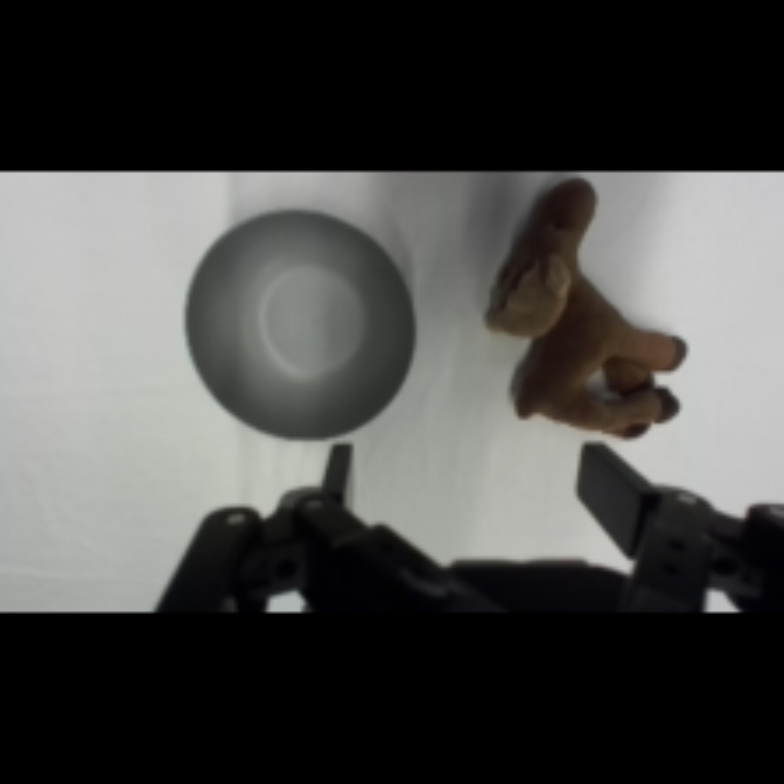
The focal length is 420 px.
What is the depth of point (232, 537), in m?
0.10
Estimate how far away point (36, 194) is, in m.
0.35
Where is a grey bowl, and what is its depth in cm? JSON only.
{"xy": [299, 323], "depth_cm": 37.6}
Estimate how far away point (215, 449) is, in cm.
41.7
